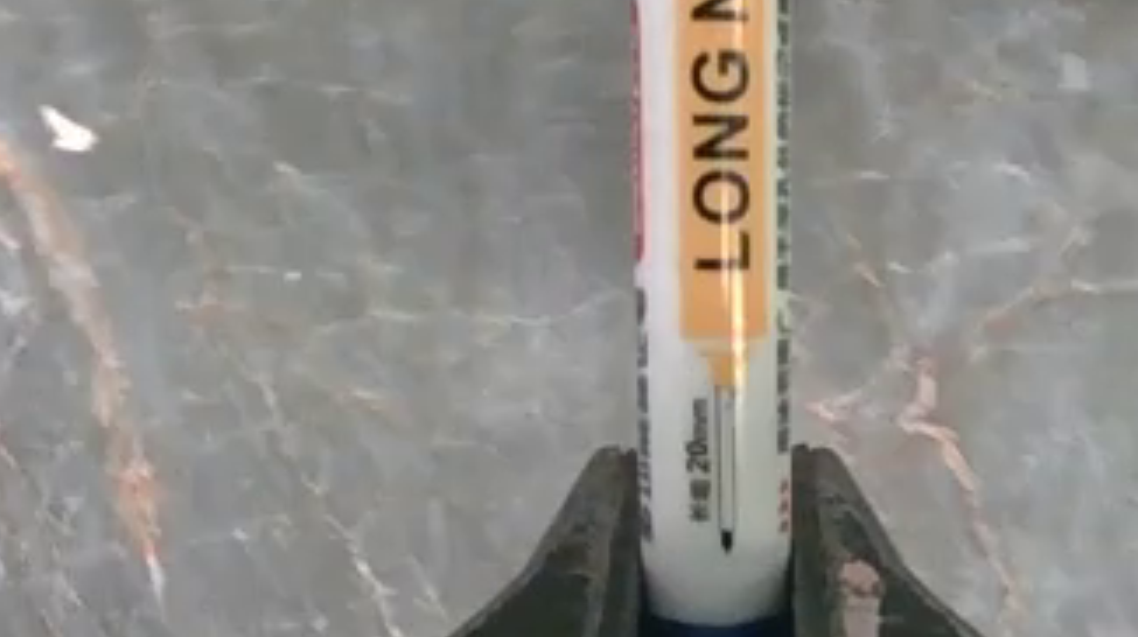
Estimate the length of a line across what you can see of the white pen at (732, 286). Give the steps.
Physical span ≈ 1.0 cm
Edge pixels: (640, 287), (787, 286)
Apparent span = √((787 - 640)² + (287 - 286)²) = 147 px
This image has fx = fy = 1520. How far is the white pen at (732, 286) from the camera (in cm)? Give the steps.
Distance from the camera = focal length · physical span / apparent span = 1520 · 1.0 / 147 = 10.3 cm
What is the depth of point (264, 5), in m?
0.260
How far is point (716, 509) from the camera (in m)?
0.110
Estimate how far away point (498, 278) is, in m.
0.270
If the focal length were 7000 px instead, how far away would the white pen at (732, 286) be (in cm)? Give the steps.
Distance from the camera = focal length · physical span / apparent span = 7000 · 1.0 / 147 = 47.6 cm
